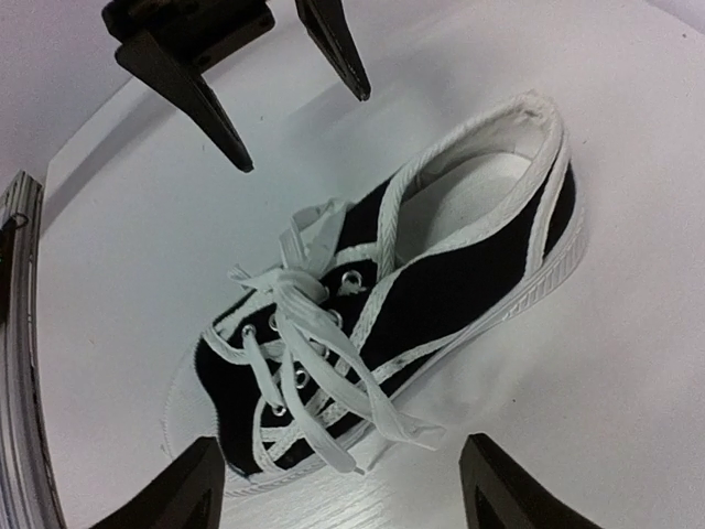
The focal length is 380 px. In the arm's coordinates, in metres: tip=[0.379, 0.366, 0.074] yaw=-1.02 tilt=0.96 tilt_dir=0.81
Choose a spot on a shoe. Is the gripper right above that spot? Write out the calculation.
Shoe: pixel (392, 278)
Where the gripper would land: (401, 447)
Offset right in the picture ≈ 0.014 m (measured parallel to the ground, though from here the point appears left of the landing spot)
Offset up in the picture ≈ 0.055 m
Picture right, in the arm's axes = (cos(yaw), sin(yaw)) = (cos(-1.02), sin(-1.02)) = (0.523, -0.852)
Picture up, in the arm's axes = (-sin(yaw), cos(yaw)) = (0.852, 0.523)
Move = offset right × picture right + offset up × picture up = 0.014 × (0.523, -0.852) + 0.055 × (0.852, 0.523) = (0.054, 0.017) m
Target = tip + move = (0.379, 0.366) + (0.054, 0.017) = (0.433, 0.383) m
Distance to move = √(0.054² + 0.017²) = 0.057 m
Lined up (within 0.02 m)? 0.057 ≥ 0.02, so no
